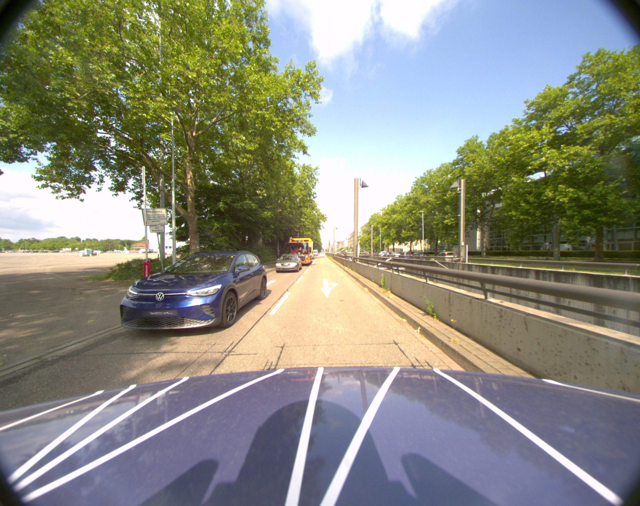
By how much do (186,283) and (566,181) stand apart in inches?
1103

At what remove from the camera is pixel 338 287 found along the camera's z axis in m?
10.5

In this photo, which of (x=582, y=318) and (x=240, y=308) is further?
(x=240, y=308)

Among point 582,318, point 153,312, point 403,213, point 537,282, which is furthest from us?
point 403,213

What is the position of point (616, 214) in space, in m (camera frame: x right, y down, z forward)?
(20.25, -2.83, 15.42)

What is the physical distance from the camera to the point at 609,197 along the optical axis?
18.1 m

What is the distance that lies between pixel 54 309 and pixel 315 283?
8877 millimetres

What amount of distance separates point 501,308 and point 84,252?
73.1 metres

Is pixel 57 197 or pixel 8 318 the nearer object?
pixel 8 318

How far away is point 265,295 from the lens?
7618 millimetres

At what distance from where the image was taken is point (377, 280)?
9.19m

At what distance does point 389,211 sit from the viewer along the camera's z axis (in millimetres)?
65431

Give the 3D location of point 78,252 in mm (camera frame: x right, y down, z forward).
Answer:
(-53577, -747, 49606)

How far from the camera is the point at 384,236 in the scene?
75425 millimetres

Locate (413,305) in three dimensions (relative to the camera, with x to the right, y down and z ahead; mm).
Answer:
(2267, 1226, 5496)

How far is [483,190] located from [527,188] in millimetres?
16279

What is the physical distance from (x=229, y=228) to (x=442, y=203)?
34934 millimetres

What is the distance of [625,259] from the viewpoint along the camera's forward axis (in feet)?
77.8

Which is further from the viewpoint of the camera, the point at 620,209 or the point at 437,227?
the point at 437,227

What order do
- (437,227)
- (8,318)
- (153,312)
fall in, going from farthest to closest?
(437,227)
(8,318)
(153,312)

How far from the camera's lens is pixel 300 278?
14076 millimetres

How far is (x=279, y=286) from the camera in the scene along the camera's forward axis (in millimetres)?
11266

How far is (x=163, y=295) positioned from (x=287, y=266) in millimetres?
13020
